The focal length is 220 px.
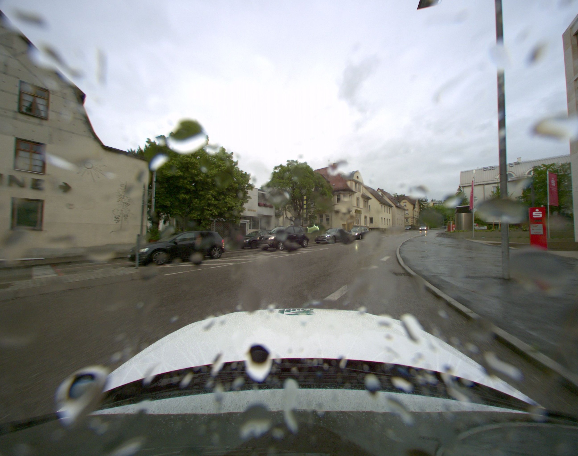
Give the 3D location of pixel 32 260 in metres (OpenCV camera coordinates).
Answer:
(-13.42, 1.71, 11.12)

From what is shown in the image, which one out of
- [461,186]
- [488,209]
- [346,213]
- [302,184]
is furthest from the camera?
[461,186]

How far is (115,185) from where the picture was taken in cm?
1402

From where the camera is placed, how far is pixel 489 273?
590cm

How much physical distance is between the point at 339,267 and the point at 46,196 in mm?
15904

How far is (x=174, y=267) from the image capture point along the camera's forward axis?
7.89m

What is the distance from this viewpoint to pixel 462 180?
53.5 meters

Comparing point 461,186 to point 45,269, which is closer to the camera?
point 45,269

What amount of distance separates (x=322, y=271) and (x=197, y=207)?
49.6ft

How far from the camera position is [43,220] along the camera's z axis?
11.6 m

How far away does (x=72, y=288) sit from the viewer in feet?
16.9

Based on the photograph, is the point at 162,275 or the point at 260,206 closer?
the point at 162,275

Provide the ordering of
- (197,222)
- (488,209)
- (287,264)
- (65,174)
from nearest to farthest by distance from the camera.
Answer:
(287,264)
(65,174)
(197,222)
(488,209)

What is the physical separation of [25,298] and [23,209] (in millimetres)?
11064

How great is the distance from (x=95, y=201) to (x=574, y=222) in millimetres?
31692

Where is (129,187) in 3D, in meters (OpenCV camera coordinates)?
(-11.03, -2.59, 14.56)

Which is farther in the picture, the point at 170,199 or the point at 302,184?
the point at 302,184

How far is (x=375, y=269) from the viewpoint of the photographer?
748 cm

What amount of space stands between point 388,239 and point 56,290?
22409 mm

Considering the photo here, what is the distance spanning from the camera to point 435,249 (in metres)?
11.4

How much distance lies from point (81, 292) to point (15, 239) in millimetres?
10906

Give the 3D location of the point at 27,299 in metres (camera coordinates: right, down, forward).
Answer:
(-5.49, 1.49, 4.48)

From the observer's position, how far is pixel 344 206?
38027 mm
